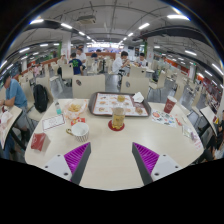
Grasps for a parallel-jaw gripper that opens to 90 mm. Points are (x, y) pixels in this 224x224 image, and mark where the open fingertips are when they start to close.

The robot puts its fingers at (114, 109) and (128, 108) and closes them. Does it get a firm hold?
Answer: No

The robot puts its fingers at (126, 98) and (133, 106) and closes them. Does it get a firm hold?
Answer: No

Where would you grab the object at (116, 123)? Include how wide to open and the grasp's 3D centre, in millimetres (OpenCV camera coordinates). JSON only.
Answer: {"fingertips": [[113, 103], [126, 103]], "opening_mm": 57, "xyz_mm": [32, -35, 369]}

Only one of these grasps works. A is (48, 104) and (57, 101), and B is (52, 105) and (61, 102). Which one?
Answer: B

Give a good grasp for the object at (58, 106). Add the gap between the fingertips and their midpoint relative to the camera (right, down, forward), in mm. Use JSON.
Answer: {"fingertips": [[53, 105], [60, 102]], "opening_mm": 49, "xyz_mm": [-347, -48, 463]}

